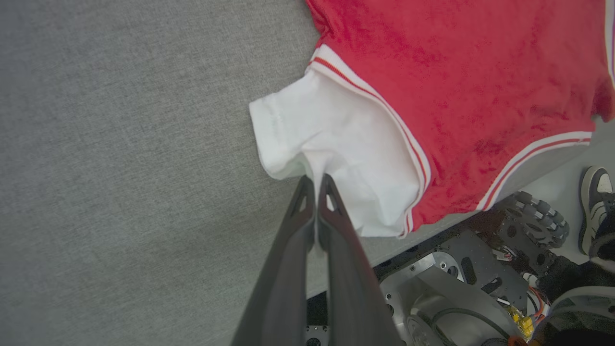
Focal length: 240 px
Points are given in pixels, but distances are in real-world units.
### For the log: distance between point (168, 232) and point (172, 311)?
2.2 inches

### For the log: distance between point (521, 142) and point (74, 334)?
14.6 inches

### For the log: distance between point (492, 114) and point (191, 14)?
9.0 inches

